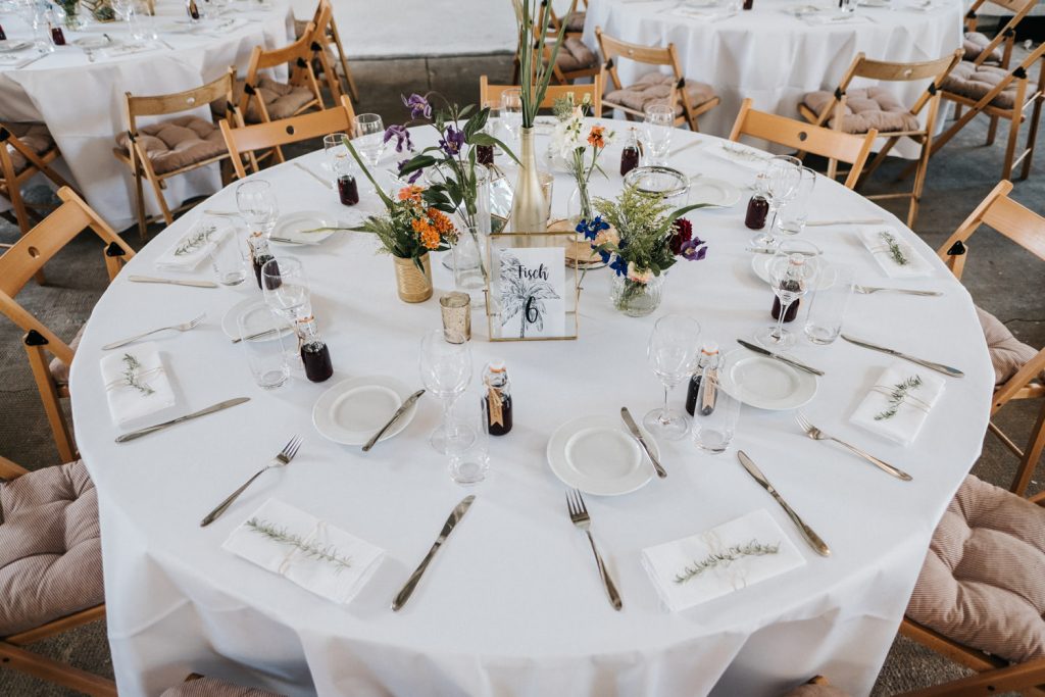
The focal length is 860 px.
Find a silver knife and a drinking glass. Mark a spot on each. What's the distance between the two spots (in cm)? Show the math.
Silver knife: at (181, 419), depth ≈ 123.4 cm
Drinking glass: at (444, 381), depth ≈ 118.0 cm
Difference in the image plane ≈ 38.5 cm
Depth difference = 123.4 - 118.0 = 5.4 cm
Total distance = √(difference in the image plane² + depth difference²) = √(38.5² + 5.4²) = 38.9 cm
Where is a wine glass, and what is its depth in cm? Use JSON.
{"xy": [670, 370], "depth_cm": 119.8}
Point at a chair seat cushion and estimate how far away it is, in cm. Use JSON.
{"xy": [865, 111], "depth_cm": 285.8}
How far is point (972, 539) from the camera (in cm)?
132.3
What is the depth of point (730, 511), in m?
1.096
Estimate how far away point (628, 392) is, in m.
1.270
